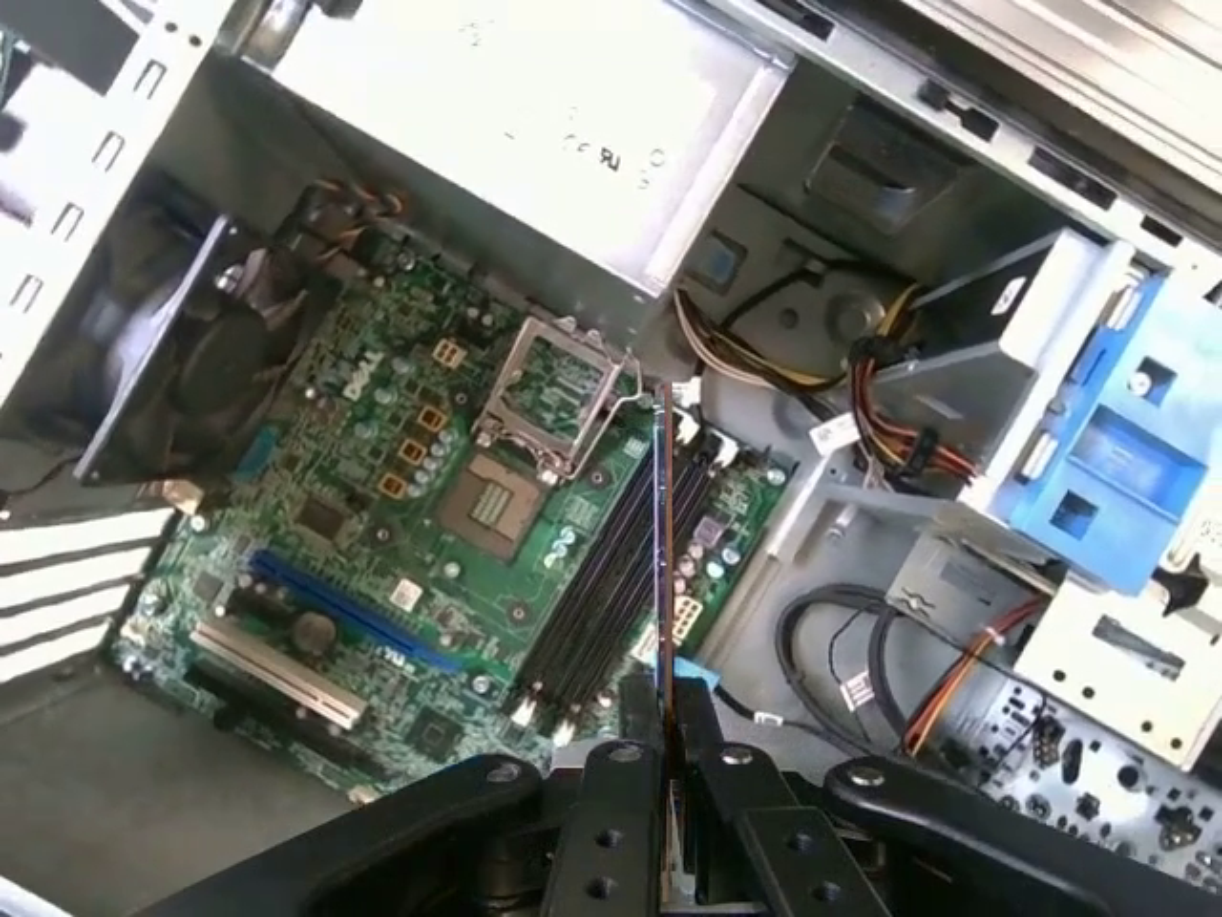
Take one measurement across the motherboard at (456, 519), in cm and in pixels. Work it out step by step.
Physical size: about 24.7 cm
Endpoints: (314, 774), (567, 323)
Size in the image = sqrt((567 - 314)^2 + (774 - 323)^2) = 517 px
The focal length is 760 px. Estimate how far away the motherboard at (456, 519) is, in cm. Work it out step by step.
Depth = focal length * physical size / size in the image = 760 * 24.7 / 517 = 36.3 cm
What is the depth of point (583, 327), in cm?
33.6
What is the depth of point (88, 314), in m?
0.214
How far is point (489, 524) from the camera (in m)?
0.359
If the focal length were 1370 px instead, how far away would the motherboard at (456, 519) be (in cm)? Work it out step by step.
Depth = focal length * physical size / size in the image = 1370 * 24.7 / 517 = 65.5 cm
